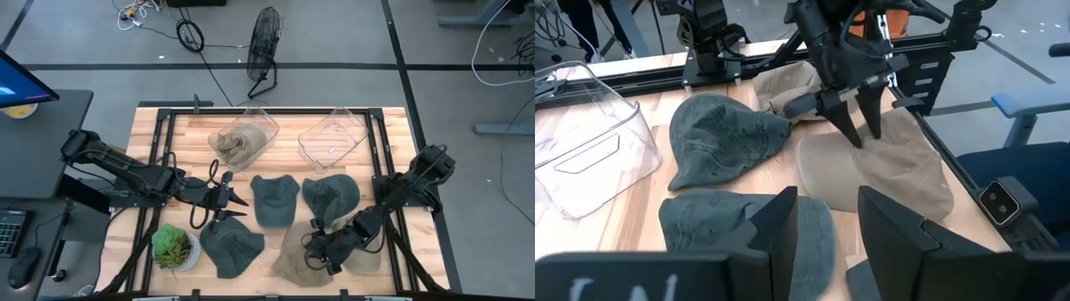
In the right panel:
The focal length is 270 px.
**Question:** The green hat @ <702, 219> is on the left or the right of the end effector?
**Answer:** Left

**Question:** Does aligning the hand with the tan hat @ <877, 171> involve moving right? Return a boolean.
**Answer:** True

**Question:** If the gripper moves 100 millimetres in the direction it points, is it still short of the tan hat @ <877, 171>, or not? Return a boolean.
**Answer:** True

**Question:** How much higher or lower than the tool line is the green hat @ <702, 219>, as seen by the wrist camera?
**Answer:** Down: 117 millimetres

